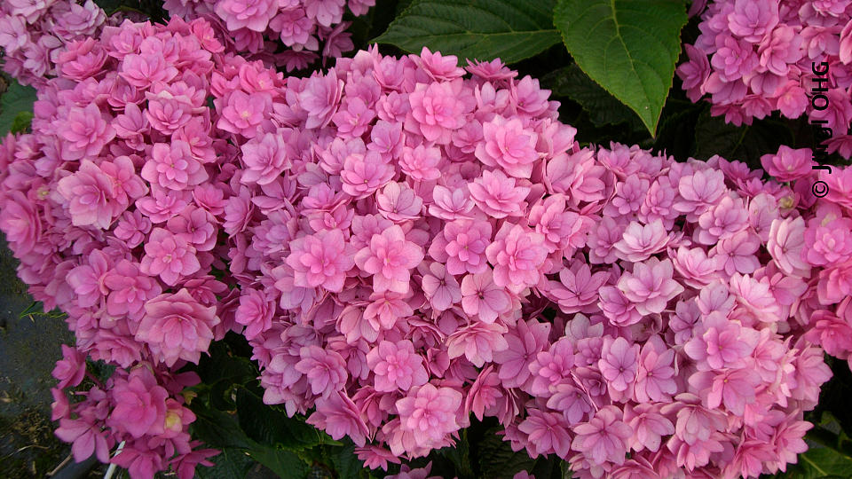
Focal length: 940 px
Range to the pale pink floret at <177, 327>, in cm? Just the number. 43.8
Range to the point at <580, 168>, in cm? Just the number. 43.9
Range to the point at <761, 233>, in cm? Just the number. 43.2
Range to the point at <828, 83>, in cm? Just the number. 47.5
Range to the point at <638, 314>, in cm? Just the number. 41.6
